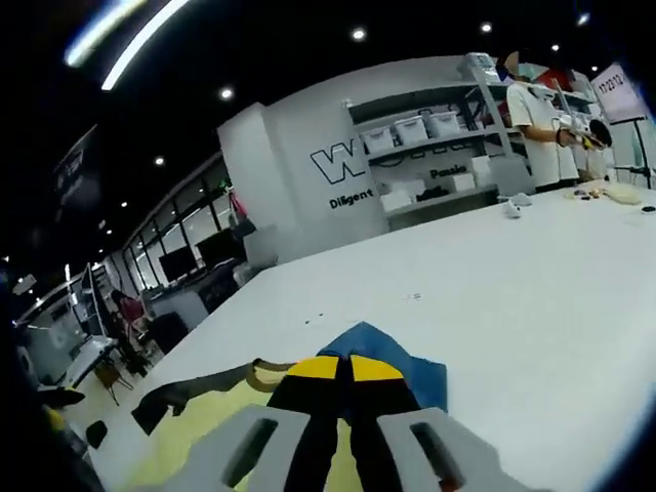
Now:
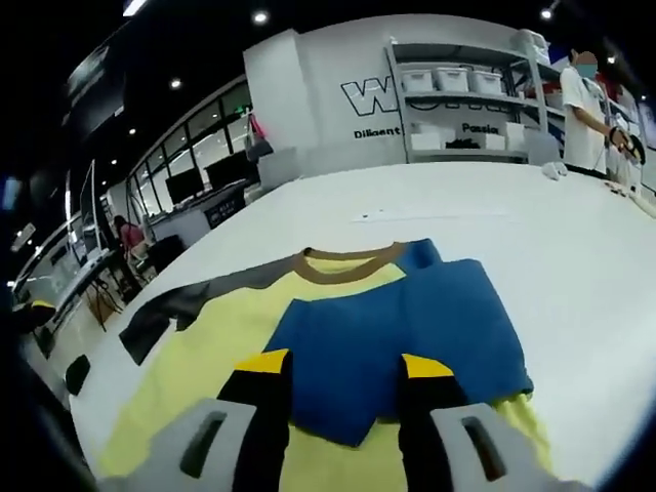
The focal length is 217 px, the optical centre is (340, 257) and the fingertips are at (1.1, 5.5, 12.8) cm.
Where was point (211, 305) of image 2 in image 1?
[193, 401]
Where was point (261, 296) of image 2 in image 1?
[225, 397]
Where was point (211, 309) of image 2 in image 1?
[193, 403]
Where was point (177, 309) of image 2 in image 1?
[173, 400]
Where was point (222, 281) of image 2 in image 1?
[199, 382]
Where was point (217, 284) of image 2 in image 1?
[196, 384]
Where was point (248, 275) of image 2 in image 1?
[218, 378]
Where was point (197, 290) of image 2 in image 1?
[184, 387]
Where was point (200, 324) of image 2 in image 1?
[188, 413]
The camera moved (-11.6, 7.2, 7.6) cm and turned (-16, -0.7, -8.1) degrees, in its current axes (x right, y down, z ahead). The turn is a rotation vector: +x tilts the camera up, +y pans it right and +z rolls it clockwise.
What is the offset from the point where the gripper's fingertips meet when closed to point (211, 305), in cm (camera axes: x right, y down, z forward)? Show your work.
In image 1: (193, 401)
Lens distortion: too large to triangulate
Depth ≈ 21.0 cm
Right of the camera ≈ -14.6 cm
Down from the camera ≈ 5.5 cm
Offset = (right, down, depth) − fingertips = (-14.6, 5.5, 21.0) − (1.1, 5.5, 12.8) = (-15.7, 0.0, 8.2) cm
Would the fingertips close on that exact spot? no
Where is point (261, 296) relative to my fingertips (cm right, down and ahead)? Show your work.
In image 1: (225, 397)
Lens distortion: too large to triangulate
Depth ≈ 22.7 cm
Right of the camera ≈ -8.8 cm
Down from the camera ≈ 4.4 cm
Offset = (right, down, depth) − fingertips = (-8.8, 4.4, 22.7) − (1.1, 5.5, 12.8) = (-9.9, -1.1, 9.9) cm
Would the fingertips close on that exact spot? no
